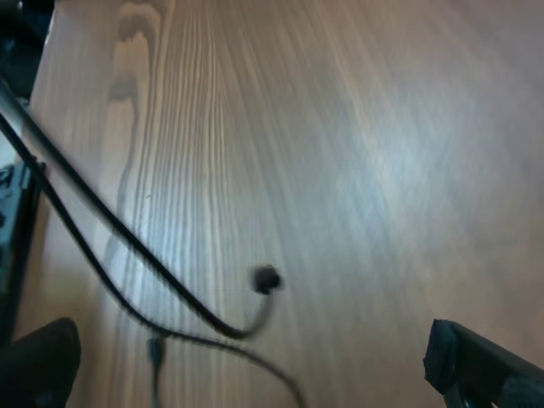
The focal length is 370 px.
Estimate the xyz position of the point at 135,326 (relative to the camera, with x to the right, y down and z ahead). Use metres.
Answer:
(-0.113, 0.102, 0.300)

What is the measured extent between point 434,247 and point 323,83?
0.191 m

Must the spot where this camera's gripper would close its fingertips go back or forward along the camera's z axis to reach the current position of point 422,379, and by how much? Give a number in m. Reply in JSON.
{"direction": "forward", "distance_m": 0.131}

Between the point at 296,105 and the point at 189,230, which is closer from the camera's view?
the point at 189,230

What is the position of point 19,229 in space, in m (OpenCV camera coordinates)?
(-0.263, 0.027, 0.372)

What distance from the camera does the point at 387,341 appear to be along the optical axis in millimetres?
241

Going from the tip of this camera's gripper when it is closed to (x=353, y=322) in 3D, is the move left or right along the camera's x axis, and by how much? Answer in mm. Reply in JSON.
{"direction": "right", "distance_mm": 59}

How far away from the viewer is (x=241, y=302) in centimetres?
28.3

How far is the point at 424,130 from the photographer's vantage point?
30.5 cm

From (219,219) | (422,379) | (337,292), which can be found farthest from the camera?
(219,219)

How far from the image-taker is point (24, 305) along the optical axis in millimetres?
346

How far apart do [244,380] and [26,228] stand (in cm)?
29.0

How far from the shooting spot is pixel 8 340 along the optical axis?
0.328m

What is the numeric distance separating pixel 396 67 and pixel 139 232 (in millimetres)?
286

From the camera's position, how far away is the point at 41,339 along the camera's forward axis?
7.7cm

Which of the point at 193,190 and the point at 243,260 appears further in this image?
the point at 193,190

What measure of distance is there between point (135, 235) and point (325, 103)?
21.9 centimetres

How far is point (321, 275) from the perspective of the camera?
27.4 cm

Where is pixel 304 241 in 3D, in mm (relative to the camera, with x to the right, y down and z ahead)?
(25, 30, 290)

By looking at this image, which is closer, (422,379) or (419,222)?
(422,379)

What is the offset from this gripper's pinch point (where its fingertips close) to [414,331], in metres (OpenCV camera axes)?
(0.095, 0.048, 0.145)

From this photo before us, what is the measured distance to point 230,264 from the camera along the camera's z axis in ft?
0.985

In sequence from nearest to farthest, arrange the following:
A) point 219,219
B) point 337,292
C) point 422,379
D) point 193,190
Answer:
1. point 422,379
2. point 337,292
3. point 219,219
4. point 193,190

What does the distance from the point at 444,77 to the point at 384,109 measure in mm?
58

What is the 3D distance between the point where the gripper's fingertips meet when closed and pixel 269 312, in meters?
0.184

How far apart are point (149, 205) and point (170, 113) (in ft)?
0.380

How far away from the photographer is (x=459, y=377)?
86mm
